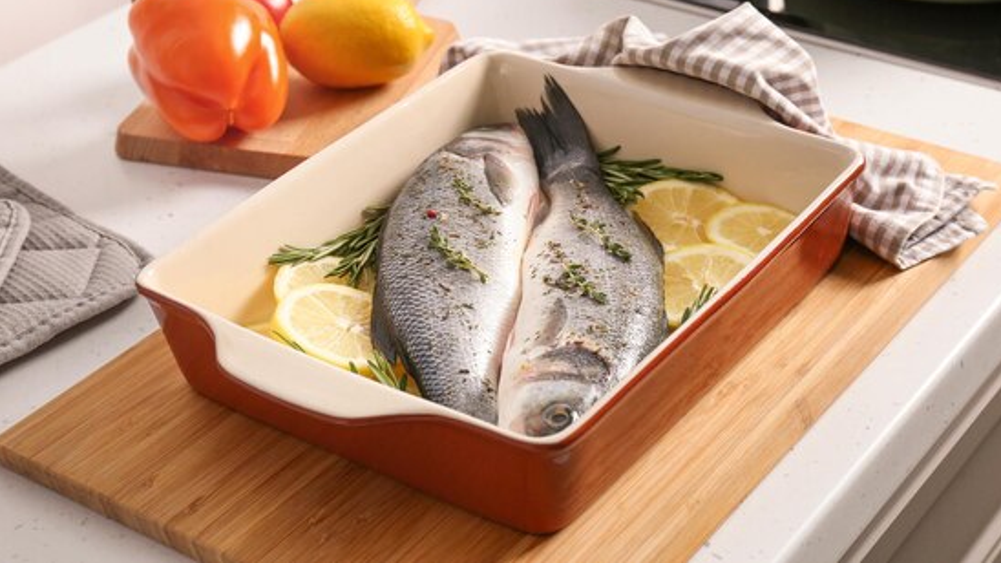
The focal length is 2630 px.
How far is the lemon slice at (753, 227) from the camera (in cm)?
131.8
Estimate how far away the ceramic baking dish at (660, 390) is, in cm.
126.3
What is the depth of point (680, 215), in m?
1.337
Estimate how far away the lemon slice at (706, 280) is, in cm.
128.6
